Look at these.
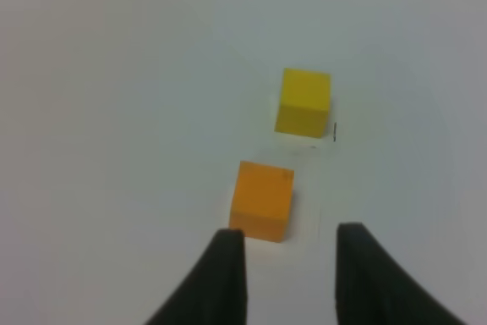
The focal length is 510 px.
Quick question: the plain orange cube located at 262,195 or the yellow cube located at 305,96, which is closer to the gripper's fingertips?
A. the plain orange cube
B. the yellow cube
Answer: A
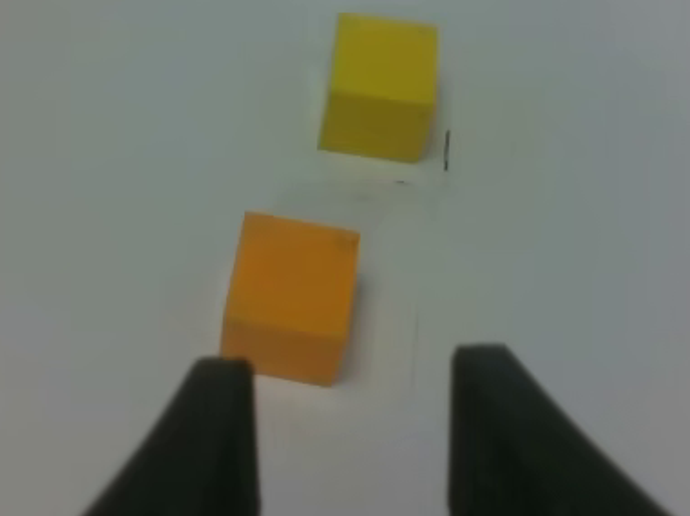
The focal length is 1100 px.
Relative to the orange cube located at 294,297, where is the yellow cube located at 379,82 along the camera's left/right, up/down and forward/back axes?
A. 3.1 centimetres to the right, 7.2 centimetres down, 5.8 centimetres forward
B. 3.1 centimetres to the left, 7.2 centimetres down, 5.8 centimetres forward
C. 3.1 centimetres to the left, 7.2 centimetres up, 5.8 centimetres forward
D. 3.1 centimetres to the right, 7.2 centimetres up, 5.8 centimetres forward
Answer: D
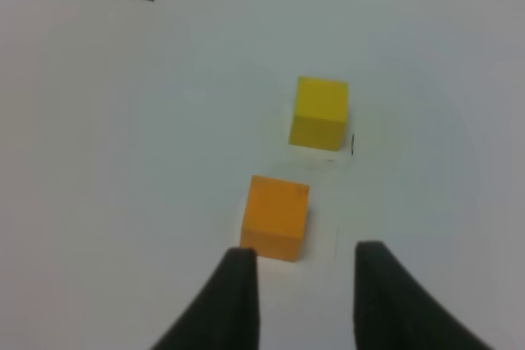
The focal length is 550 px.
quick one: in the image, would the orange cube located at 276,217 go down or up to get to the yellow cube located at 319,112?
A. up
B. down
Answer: A
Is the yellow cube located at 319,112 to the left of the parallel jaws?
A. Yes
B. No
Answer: B
